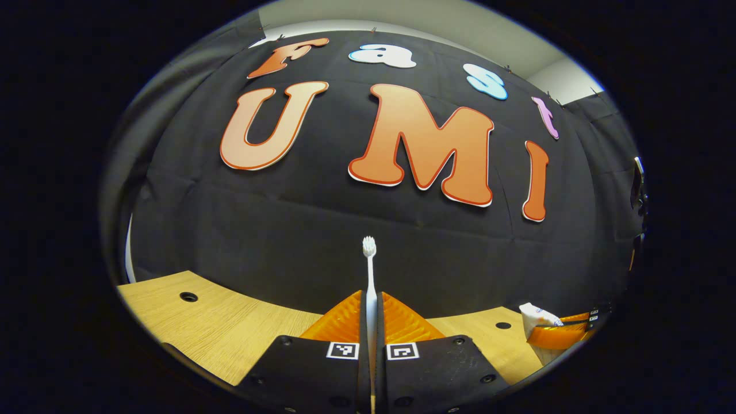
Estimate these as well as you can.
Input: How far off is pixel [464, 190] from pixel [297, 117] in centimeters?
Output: 49.6
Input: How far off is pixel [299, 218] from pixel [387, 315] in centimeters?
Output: 37.6
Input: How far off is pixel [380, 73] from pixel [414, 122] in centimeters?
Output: 25.2
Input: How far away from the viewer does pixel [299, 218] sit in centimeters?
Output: 42.1
